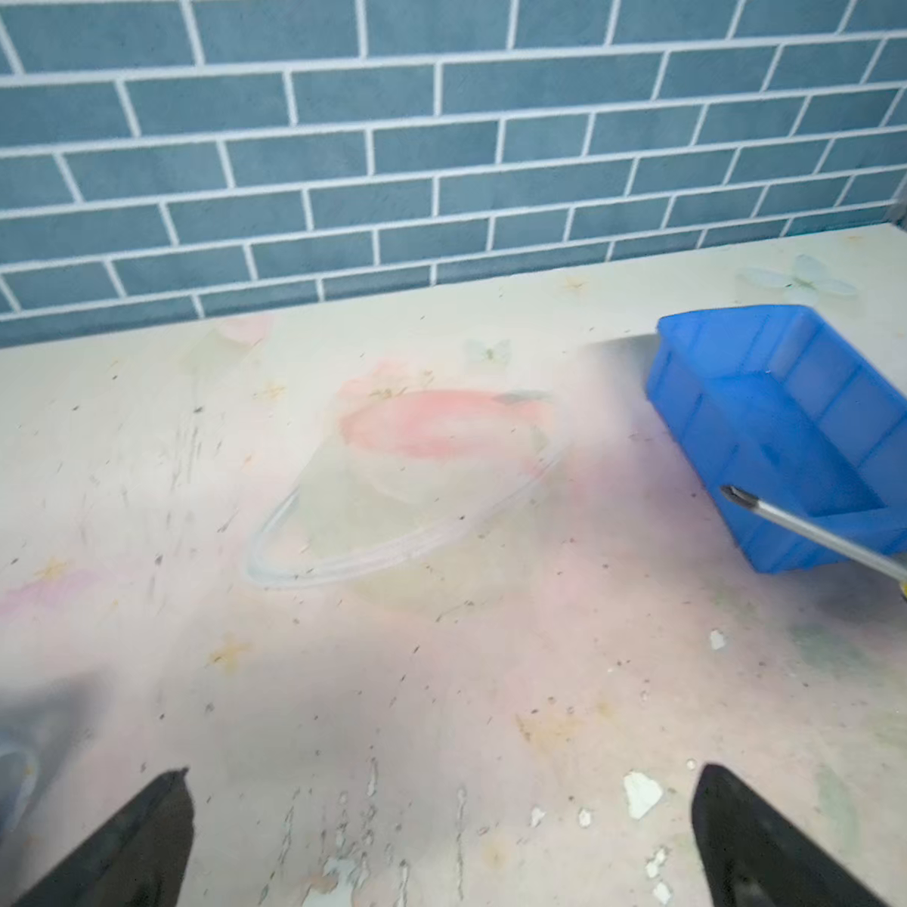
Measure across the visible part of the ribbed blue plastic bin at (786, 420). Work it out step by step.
Physical span: about 14.1 cm
Opposite edges: (706, 487), (884, 379)
Apparent span = sqrt((884 - 706)^2 + (487 - 379)^2) = 208 px
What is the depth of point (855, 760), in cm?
26.5
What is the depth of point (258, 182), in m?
0.457
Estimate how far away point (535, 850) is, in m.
0.238
